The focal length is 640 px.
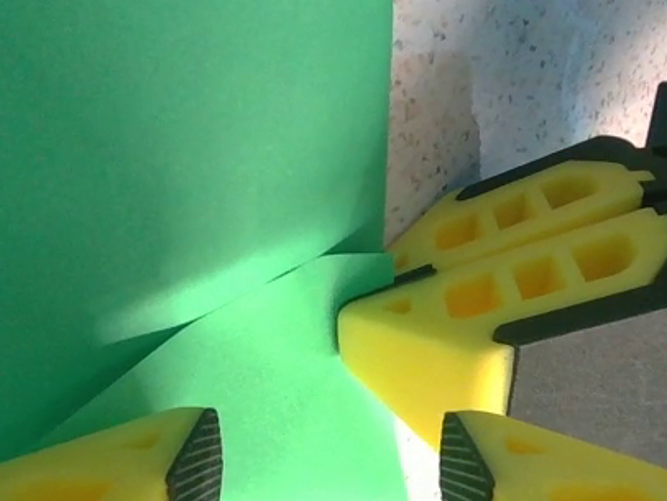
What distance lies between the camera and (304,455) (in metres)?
0.142

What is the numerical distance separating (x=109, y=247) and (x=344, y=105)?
0.050 metres

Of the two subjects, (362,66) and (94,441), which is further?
(362,66)

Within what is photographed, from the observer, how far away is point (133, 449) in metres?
0.077

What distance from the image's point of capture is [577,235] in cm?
11.8

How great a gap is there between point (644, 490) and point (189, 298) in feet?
0.227

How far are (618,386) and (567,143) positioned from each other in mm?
102

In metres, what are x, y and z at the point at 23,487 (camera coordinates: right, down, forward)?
(-0.033, 0.025, 0.069)

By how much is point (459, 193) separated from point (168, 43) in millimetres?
82

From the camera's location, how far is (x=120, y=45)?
0.082 m

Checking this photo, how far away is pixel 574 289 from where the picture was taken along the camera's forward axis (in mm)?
107

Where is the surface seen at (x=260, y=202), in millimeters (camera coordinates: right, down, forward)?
(-13, -8, 110)

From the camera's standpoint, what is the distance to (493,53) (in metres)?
0.146

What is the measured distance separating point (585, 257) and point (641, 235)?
1.0 cm

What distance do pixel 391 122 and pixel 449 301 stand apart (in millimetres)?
37

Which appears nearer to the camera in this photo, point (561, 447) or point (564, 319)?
point (561, 447)

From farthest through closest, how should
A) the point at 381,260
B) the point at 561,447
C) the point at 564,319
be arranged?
the point at 381,260 → the point at 564,319 → the point at 561,447

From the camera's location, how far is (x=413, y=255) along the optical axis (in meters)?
0.135

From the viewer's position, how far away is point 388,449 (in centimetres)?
16.7

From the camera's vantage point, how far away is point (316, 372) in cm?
13.6

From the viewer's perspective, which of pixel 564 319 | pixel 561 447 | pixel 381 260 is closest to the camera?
pixel 561 447

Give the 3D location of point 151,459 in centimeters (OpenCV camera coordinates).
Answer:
(-2.1, 2.4, 7.4)

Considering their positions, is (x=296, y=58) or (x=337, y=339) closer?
(x=296, y=58)
